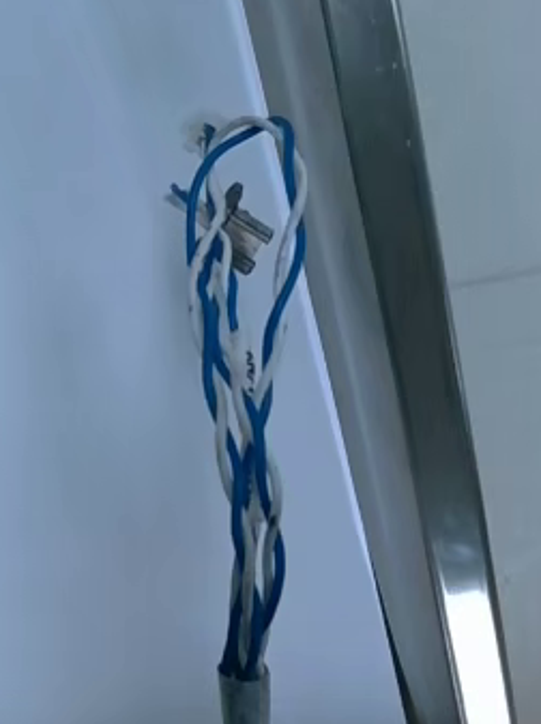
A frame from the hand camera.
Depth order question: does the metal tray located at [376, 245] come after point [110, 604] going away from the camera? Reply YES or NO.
NO
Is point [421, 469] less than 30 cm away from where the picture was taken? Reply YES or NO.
YES
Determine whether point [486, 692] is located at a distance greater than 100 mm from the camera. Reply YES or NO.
YES
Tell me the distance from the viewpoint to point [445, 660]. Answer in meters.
~0.164 m
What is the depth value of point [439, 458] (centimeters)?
~15.2 cm
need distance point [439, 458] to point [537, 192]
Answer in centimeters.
~6.1 cm
